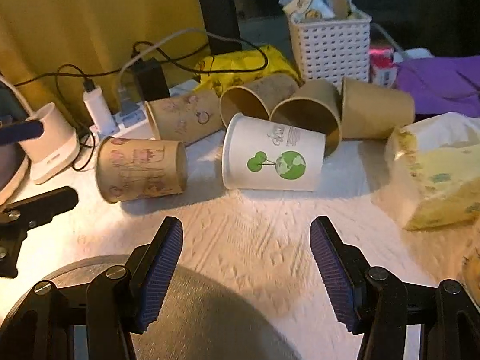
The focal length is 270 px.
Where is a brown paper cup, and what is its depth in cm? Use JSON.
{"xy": [132, 169], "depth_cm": 23.4}
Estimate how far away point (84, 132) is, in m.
0.379
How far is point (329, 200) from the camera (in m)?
0.233
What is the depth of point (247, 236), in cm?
22.0
